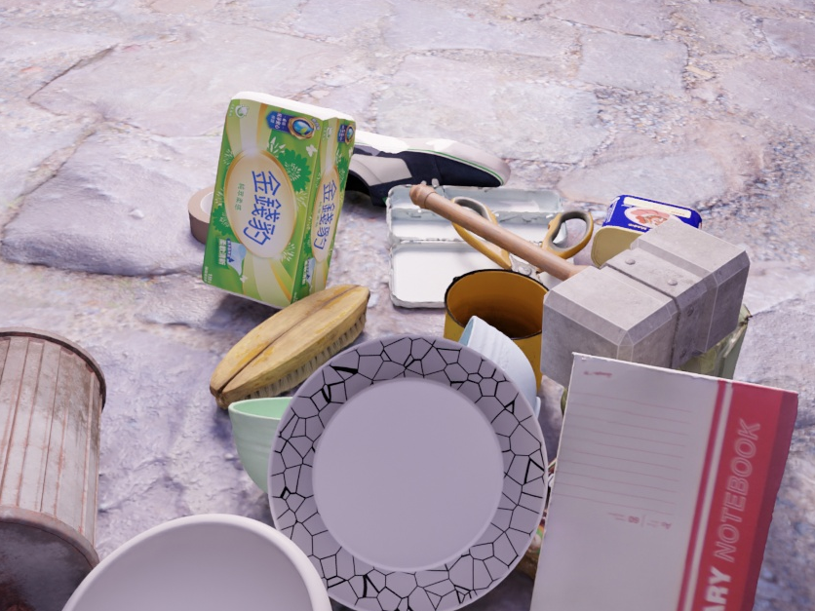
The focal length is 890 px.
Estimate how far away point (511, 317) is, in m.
0.78
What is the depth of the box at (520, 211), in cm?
98.8
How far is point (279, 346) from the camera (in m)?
0.81
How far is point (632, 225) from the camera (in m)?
0.99
